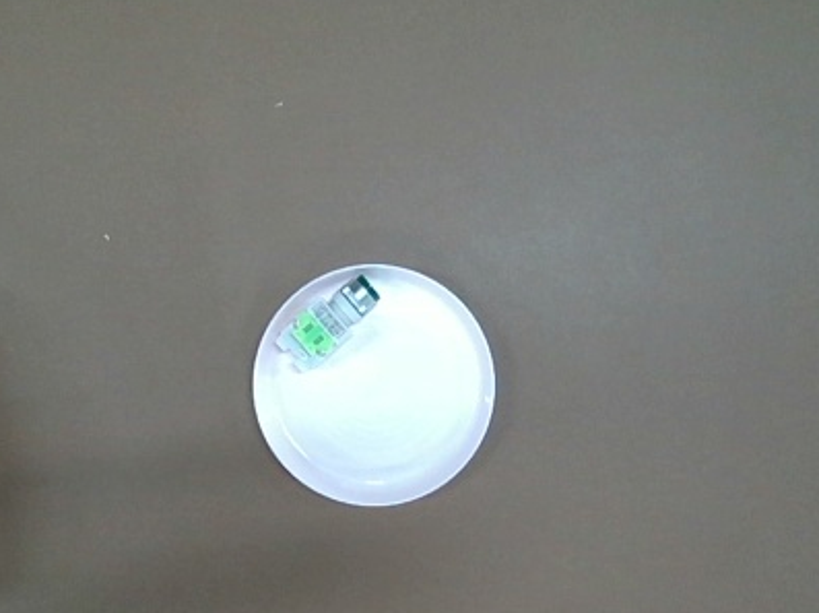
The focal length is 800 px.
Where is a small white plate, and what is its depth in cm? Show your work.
Pixel: (374, 428)
Edges: (254, 384), (494, 384)
Apparent span = 494 - 254 = 240 px
True span ≈ 18.4 cm
Depth = focal length × true span / apparent span = 800 × 18.4 / 240 = 61.3 cm
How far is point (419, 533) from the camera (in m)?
0.639
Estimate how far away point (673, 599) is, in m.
0.640
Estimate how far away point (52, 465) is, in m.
0.639
